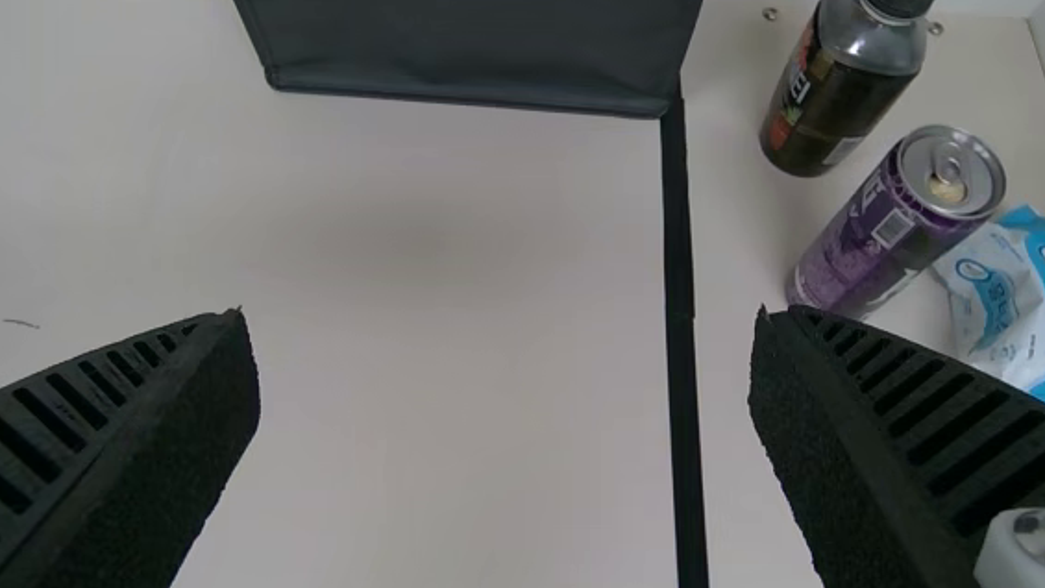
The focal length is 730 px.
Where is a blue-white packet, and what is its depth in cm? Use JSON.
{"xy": [1025, 306], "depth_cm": 42.9}
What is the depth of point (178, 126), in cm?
50.8
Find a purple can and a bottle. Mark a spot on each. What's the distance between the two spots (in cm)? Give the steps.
Purple can: pixel (938, 182), depth ≈ 35.4 cm
Bottle: pixel (860, 50), depth ≈ 42.2 cm
Difference in the image plane ≈ 8.7 cm
Depth difference = 42.2 - 35.4 = 6.8 cm
Distance = √(difference in the image plane² + depth difference²) = √(8.7² + 6.8²) = 11.0 cm
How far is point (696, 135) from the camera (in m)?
0.537
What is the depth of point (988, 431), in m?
0.079
